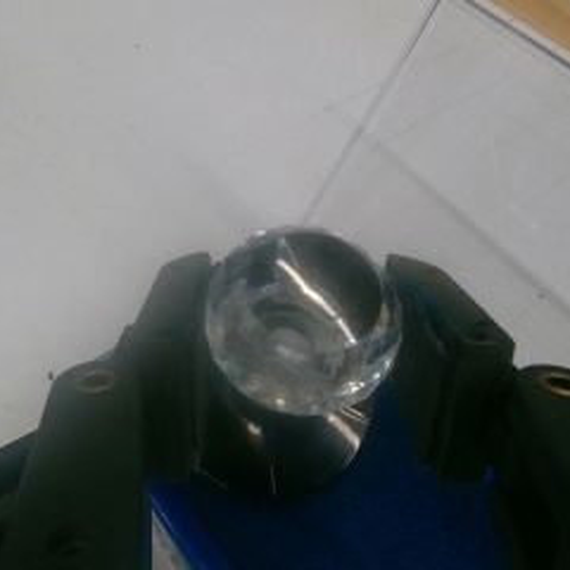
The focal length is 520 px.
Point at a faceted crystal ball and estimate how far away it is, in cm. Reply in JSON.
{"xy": [300, 283], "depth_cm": 8.7}
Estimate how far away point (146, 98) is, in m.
0.226
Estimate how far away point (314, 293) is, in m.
0.086
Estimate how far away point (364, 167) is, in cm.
21.8
